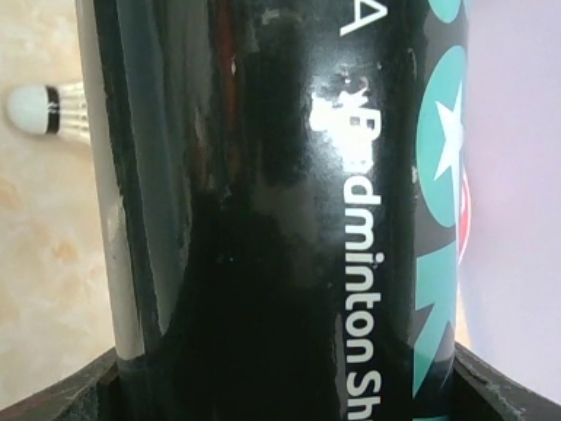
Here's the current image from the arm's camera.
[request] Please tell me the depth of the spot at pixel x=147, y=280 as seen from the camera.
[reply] 8.8 cm
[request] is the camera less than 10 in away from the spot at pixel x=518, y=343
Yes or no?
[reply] no
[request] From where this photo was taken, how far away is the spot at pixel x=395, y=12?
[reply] 8.0 cm
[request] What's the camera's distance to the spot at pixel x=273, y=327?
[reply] 8.2 cm
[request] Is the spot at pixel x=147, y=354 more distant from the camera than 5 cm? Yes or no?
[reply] yes
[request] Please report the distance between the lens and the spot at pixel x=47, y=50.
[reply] 36.2 cm
